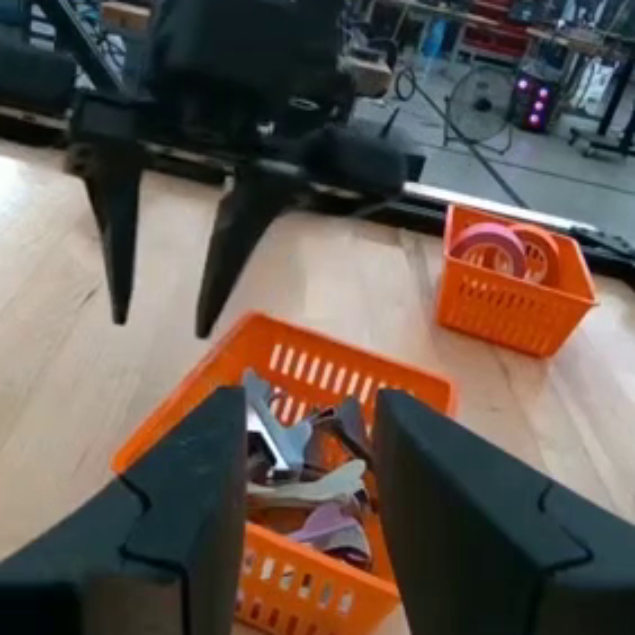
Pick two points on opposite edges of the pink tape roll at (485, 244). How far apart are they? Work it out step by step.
Actual size ≈ 5.8 cm
Edge pixels: (457, 234), (526, 257)
Apparent size = √((526 - 457)² + (257 - 234)²) = 73 px
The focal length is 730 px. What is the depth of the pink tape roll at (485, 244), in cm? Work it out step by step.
Depth = focal length · actual size / apparent size = 730 · 5.8 / 73 = 58.0 cm
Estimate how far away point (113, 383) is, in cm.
39.5
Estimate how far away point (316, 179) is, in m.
0.318
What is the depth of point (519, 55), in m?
3.900
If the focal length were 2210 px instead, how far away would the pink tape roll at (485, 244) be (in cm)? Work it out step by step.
Depth = focal length · actual size / apparent size = 2210 · 5.8 / 73 = 175.6 cm
